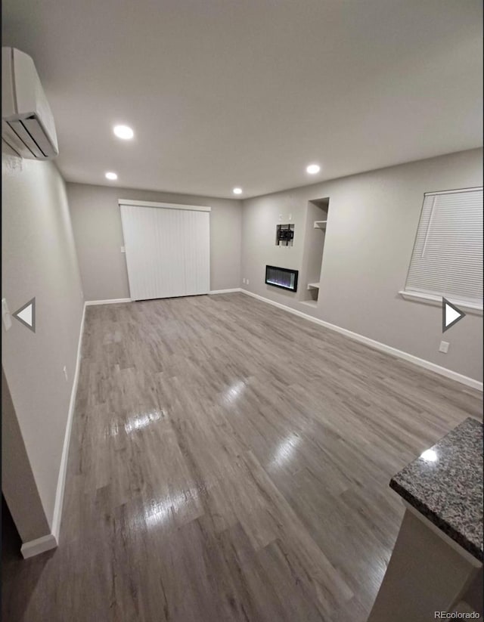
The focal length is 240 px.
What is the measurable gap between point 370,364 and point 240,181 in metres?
3.16

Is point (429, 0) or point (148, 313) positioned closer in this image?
point (429, 0)

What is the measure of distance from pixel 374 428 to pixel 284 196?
3.97 m

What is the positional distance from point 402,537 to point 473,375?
1.80 ft

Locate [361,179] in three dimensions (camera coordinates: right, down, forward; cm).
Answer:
(77, -84, 153)

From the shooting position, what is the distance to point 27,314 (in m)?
1.17

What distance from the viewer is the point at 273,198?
470cm

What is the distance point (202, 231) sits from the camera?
5.30 metres

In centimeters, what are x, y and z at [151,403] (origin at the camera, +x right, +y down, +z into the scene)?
(-79, 81, 209)

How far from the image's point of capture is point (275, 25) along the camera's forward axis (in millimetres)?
973

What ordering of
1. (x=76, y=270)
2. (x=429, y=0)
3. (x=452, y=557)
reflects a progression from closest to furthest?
(x=452, y=557) → (x=429, y=0) → (x=76, y=270)

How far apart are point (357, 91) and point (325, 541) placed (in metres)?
2.33

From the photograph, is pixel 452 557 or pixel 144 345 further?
pixel 144 345

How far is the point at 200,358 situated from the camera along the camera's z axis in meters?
2.87

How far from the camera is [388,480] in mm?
1476

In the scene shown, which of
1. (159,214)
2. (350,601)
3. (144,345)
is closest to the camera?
(350,601)

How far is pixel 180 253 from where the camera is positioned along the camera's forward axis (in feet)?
17.1

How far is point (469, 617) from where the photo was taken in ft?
1.64

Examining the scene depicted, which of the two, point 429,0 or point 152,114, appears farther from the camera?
point 152,114

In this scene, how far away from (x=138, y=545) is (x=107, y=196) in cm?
502

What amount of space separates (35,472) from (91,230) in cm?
446

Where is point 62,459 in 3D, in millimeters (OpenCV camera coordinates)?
(-1098, 906, 1461)

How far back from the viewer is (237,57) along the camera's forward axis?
1.17 m
